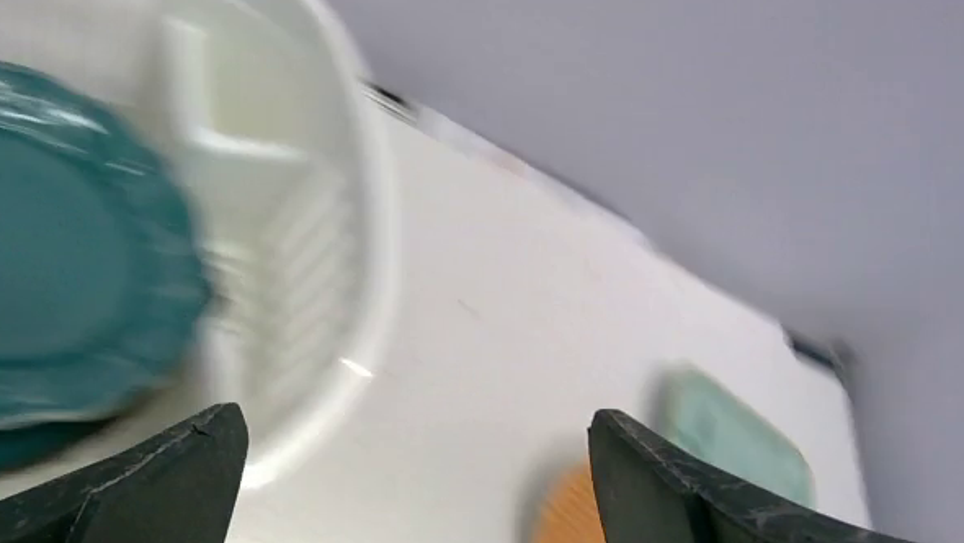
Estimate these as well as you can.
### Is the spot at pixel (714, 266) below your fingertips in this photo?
No

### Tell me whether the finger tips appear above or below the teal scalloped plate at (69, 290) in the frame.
Below

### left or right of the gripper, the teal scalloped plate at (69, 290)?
Left

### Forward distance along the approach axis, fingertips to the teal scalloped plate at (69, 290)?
Approx. 6.0 in

